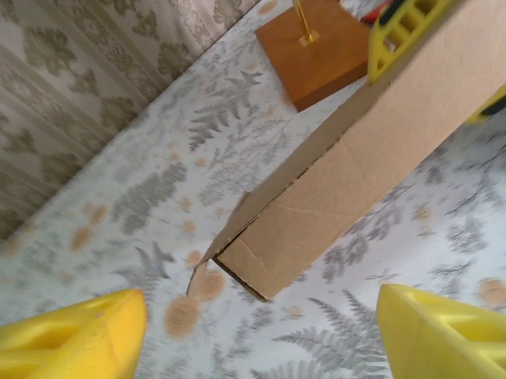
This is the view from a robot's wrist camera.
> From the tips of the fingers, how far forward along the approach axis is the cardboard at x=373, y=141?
6.1 centimeters
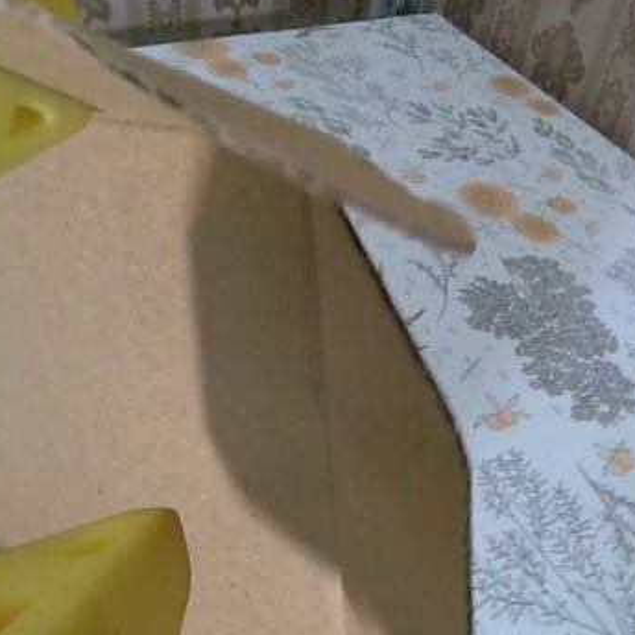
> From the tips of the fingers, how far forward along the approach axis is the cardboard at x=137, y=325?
4.8 centimeters
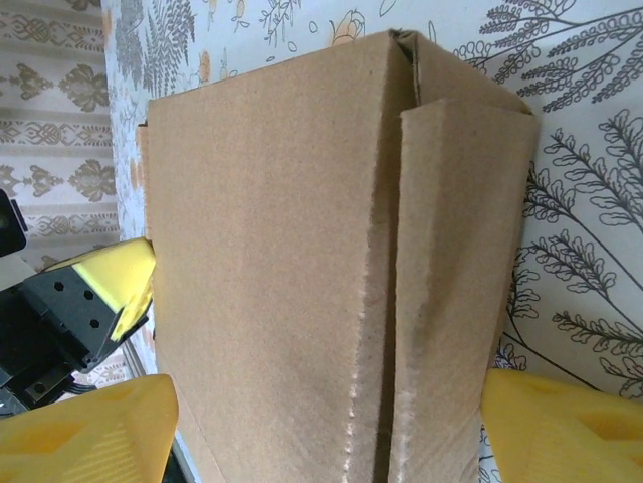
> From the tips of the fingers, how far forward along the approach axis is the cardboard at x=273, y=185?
2.0 centimeters
